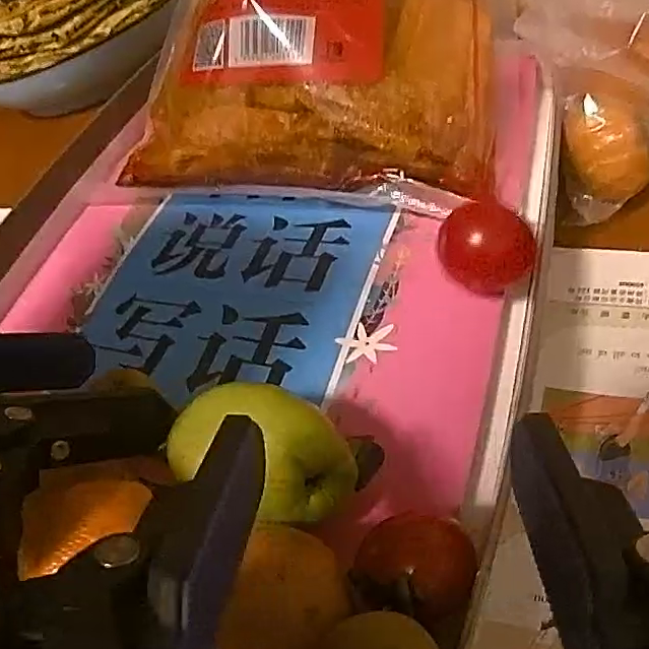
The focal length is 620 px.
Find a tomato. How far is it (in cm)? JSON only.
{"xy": [487, 247], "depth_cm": 19.2}
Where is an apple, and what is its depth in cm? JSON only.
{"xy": [289, 449], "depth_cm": 14.1}
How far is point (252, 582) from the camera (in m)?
0.11
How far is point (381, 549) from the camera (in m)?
0.13
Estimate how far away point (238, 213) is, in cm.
26.2
